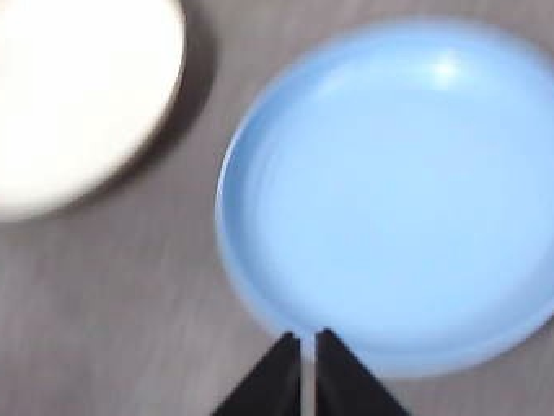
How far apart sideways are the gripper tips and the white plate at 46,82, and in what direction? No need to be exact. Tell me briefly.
18 centimeters left, more or less.
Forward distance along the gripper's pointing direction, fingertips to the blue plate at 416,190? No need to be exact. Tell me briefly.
27 centimeters along the approach axis.
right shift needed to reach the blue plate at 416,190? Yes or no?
yes
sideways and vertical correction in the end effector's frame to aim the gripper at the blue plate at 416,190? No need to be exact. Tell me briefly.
Move the gripper 6 centimeters right and 8 centimeters down.
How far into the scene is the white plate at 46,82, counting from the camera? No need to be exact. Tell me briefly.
The white plate at 46,82 sits about 50 centimeters away.
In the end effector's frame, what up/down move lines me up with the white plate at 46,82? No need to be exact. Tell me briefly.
It's 5 centimeters down in the gripper's frame.
